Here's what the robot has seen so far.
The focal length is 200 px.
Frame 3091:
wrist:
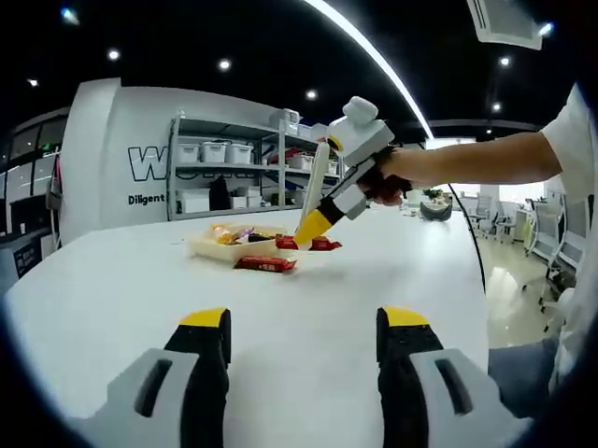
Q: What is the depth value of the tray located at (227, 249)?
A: 0.29 m
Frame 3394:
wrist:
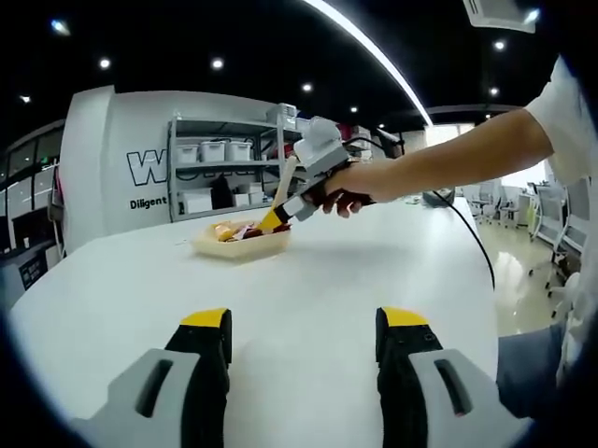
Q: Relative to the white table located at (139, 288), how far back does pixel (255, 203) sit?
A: 2.52 m
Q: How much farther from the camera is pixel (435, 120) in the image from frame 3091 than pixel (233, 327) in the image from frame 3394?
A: 3.40 m
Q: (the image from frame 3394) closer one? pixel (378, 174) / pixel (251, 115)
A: Pixel (378, 174)
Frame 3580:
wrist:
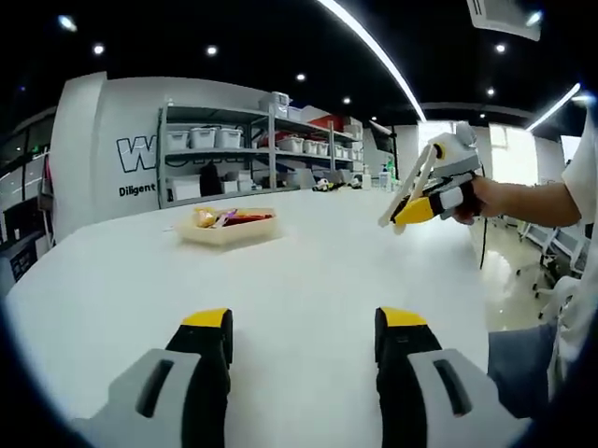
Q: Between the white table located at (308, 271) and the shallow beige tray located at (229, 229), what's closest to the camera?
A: The white table
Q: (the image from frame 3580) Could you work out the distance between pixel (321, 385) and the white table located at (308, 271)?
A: 0.15 m
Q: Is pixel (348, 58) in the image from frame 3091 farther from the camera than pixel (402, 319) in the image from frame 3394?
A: Yes
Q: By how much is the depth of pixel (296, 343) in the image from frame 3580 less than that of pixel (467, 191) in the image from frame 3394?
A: 3.23 m
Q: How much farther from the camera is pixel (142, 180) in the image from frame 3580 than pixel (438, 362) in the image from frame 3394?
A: 1.82 m
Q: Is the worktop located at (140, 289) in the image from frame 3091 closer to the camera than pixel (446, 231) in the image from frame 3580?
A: Yes
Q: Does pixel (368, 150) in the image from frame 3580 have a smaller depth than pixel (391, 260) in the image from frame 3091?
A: No
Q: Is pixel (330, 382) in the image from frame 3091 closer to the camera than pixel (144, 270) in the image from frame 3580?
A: Yes
